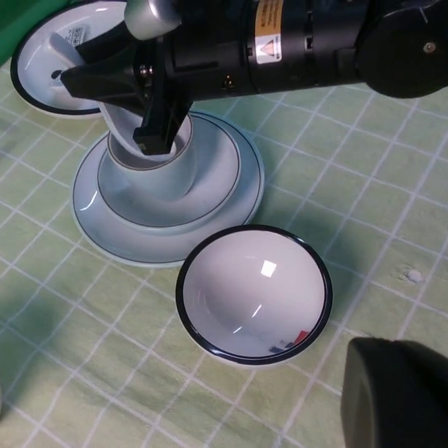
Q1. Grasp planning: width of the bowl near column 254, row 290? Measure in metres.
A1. About 0.112 m

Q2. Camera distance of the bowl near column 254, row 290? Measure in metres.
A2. About 0.444 m

